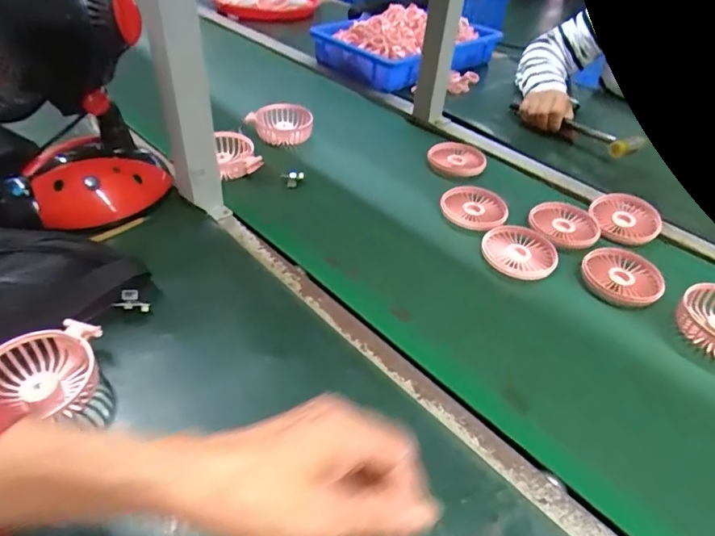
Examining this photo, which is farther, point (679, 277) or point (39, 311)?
point (679, 277)

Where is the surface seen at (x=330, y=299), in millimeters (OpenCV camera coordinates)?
(-28, 33, 498)

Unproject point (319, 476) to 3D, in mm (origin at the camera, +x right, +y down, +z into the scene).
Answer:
(-18, 101, 231)

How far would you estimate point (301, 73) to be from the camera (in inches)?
38.39

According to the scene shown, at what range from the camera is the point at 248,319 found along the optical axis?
484mm

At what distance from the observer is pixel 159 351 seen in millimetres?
449

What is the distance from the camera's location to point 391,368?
441 millimetres

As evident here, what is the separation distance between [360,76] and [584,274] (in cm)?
62.2

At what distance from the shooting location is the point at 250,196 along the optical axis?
0.661m

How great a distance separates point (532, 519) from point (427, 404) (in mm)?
115

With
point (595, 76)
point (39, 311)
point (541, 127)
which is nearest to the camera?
point (39, 311)

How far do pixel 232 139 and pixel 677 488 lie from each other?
650 millimetres

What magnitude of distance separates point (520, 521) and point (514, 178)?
49.0 centimetres

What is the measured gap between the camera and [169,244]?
549 millimetres

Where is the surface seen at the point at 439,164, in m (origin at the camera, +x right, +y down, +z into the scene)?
(0.124, -0.157, 0.721)

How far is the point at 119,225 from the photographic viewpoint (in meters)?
0.557

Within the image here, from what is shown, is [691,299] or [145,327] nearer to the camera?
[145,327]

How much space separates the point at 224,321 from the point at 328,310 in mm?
105

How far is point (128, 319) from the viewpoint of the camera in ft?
1.507

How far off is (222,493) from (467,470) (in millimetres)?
217

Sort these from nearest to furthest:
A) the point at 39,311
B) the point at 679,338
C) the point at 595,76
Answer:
the point at 39,311 < the point at 679,338 < the point at 595,76

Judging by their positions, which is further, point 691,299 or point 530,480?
point 691,299

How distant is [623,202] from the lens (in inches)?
25.50
